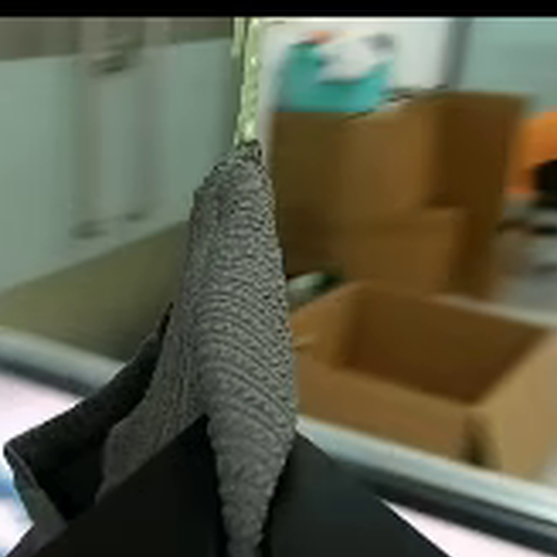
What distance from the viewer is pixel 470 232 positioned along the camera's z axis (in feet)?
8.123

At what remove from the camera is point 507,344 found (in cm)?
156.4

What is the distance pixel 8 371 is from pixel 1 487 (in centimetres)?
39.1

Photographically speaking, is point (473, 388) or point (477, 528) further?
point (473, 388)

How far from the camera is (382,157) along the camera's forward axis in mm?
2304

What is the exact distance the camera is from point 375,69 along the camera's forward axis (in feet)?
8.101

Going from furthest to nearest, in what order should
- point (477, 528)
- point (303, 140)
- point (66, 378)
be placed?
point (303, 140)
point (66, 378)
point (477, 528)

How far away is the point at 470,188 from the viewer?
8.024ft

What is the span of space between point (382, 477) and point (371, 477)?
1.5 cm

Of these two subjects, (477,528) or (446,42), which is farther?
(446,42)

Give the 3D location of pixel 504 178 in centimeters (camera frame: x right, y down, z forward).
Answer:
(66.9, -29.5, 239.2)

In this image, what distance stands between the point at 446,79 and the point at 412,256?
0.815m

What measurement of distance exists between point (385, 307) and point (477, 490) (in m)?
0.762

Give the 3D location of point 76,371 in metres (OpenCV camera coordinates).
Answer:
(-0.346, 0.159, 1.308)

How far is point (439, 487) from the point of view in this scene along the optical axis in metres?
0.985

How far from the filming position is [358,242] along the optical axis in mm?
2358

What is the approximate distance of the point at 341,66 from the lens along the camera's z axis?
7.875 feet

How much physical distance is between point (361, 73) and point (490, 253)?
67.4 cm

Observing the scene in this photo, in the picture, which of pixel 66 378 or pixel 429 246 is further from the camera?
pixel 429 246

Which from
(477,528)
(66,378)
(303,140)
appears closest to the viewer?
(477,528)

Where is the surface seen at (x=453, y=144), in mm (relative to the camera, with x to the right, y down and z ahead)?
(531, -406, 2453)

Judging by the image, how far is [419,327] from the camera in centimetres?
167.6

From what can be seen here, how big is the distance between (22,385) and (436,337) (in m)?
0.849
